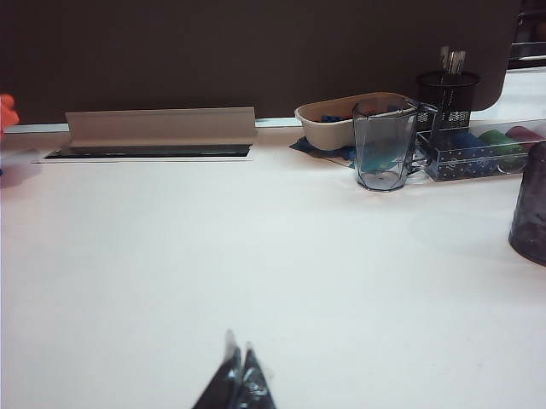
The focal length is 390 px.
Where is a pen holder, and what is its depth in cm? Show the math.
Location: (450, 91)
Endpoints: (422, 100), (472, 101)
Span in pixels = √((472 − 422)² + (101 − 100)²) = 50 px
Real span ≈ 7.2 cm
Distance = focal length × real span / span in pixels = 390 × 7.2 / 50 = 56.2 cm
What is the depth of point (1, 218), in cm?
51.7
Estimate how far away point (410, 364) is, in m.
0.283
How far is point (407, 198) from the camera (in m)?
0.482
